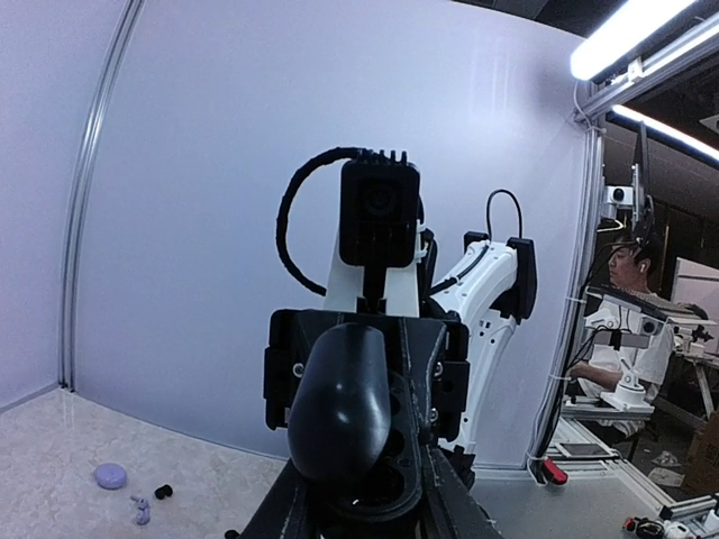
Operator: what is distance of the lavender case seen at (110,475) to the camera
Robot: 43.1 centimetres
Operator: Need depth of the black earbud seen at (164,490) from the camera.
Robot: 45.3 centimetres
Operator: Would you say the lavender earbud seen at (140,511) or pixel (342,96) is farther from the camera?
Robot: Pixel (342,96)
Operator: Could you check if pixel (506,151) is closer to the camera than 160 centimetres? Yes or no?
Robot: Yes
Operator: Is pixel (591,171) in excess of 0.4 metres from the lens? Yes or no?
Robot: Yes
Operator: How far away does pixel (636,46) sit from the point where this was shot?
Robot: 41.7 centimetres
